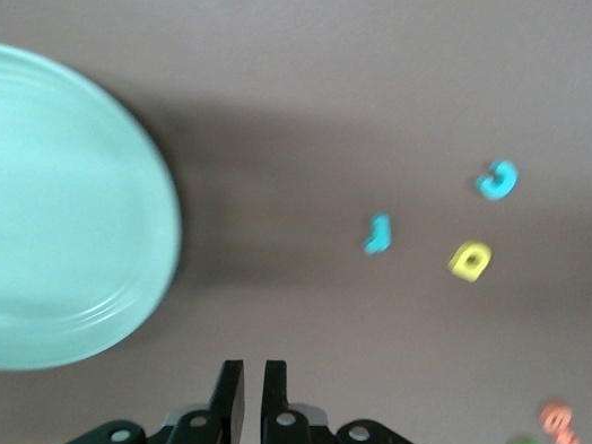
Is point <249, 131> more than 64 centimetres from where the picture was taken?
Options: Yes | No
No

14 centimetres — is point <132, 97> closer than that to the camera?
Options: Yes | No
No

Pick the nearer of point <363, 365> and point <262, 103>.
Options: point <262, 103> | point <363, 365>
point <262, 103>

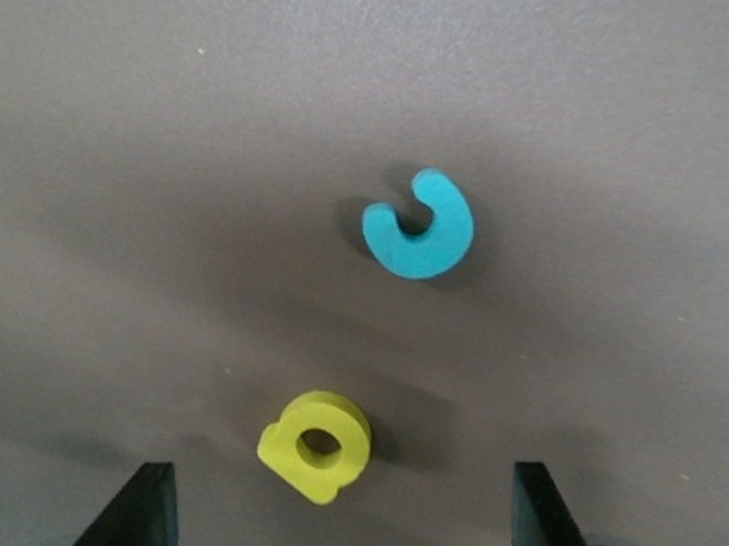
Is point <645, 193> more than 30 centimetres from where the picture was taken?
Options: Yes | No
No

8.9 centimetres — is point <396, 98> closer than that to the camera?
Options: No | Yes
No

Pick the nearer of point <269, 536> and point <81, 9>.
Options: point <81, 9> | point <269, 536>
point <81, 9>

